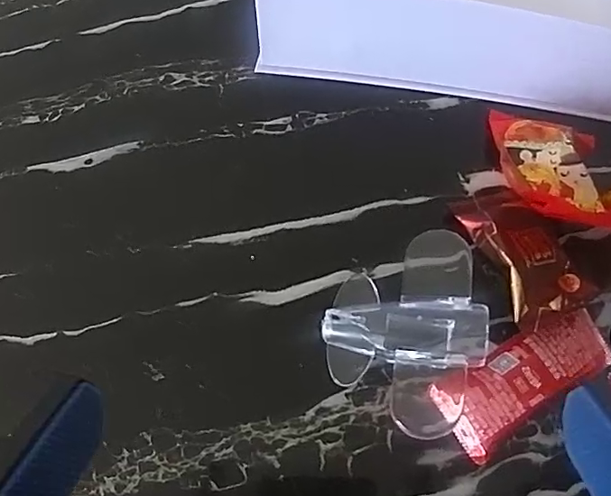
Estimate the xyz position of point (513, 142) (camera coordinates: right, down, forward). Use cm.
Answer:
(9.0, -4.5, 22.5)

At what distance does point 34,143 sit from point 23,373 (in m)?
0.12

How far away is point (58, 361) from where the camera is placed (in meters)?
0.21

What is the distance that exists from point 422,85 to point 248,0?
0.12 m

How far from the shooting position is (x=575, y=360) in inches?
7.62

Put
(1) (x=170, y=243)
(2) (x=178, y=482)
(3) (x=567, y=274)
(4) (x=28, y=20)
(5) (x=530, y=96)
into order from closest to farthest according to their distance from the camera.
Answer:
(2) (x=178, y=482), (3) (x=567, y=274), (1) (x=170, y=243), (5) (x=530, y=96), (4) (x=28, y=20)

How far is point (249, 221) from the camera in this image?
0.23m

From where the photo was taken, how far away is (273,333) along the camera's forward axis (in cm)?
21.1

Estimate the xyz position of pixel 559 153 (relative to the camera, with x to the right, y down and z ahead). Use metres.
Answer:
(0.107, -0.039, 0.214)

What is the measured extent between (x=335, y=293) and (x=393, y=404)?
5.0 centimetres

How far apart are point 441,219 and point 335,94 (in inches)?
3.28

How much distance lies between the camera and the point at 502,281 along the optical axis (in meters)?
0.22

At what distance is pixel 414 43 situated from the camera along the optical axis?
0.785 feet

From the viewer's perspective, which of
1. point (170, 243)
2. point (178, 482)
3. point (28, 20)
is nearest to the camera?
point (178, 482)

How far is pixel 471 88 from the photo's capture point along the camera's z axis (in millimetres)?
259

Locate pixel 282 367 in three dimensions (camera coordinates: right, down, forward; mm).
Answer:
(-9, 45, 206)

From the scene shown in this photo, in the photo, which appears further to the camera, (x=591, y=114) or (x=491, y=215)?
(x=591, y=114)

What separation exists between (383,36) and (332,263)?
0.11m

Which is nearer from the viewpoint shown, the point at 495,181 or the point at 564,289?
the point at 564,289

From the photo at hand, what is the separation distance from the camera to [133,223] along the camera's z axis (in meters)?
0.23

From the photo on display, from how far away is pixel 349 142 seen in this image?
252mm

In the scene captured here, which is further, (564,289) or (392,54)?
(392,54)

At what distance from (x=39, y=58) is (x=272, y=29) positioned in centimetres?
14.7
